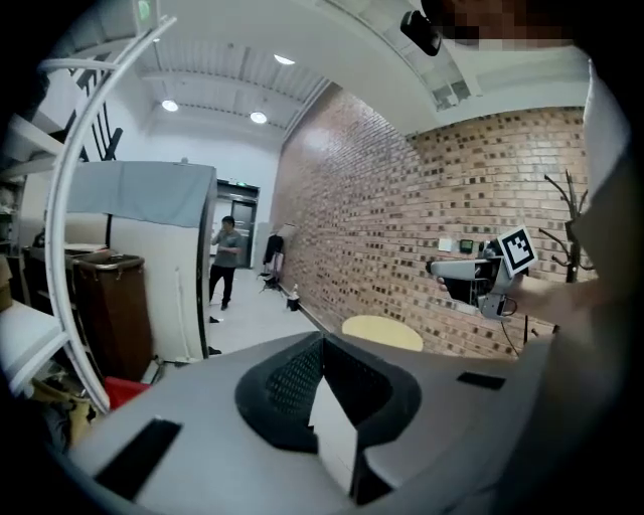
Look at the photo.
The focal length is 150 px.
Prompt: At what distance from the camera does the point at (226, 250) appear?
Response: 2.3 meters.

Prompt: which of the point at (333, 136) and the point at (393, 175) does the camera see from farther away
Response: The point at (333, 136).

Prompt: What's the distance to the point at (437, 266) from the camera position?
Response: 0.2 meters.

